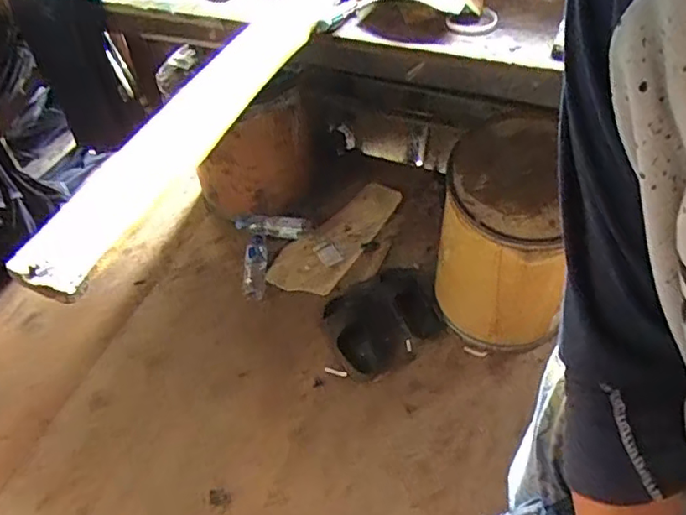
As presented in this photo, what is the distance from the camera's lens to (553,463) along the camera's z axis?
21.51 inches

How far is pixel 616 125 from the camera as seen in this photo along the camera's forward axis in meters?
0.257

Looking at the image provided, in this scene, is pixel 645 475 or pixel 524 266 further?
pixel 524 266

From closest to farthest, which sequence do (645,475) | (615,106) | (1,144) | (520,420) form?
(615,106) < (645,475) < (520,420) < (1,144)

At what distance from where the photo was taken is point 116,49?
1588 millimetres

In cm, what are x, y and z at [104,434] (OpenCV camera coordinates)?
(-56.5, 41.8, 137.3)

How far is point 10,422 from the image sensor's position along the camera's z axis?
143.5cm

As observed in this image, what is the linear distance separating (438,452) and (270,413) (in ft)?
1.325

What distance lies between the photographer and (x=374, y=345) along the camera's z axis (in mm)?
1467

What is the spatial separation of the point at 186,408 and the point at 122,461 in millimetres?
183

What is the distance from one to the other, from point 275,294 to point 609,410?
1.267 metres

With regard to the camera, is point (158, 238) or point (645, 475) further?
point (158, 238)

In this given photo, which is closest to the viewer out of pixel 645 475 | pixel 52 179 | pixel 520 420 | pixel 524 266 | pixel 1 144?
pixel 645 475

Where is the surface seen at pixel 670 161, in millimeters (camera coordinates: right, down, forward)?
(144, -42, 254)

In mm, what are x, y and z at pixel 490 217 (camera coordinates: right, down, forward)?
(299, -81, 1175)

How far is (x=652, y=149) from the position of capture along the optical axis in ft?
0.809

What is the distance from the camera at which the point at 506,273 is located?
1.225m

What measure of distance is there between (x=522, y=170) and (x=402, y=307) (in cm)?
48.1

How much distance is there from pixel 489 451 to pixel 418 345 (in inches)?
12.14

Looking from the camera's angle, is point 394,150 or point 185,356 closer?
point 185,356

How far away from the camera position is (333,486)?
128.9 centimetres

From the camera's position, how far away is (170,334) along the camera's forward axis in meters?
1.568

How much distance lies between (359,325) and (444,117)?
27.89 inches
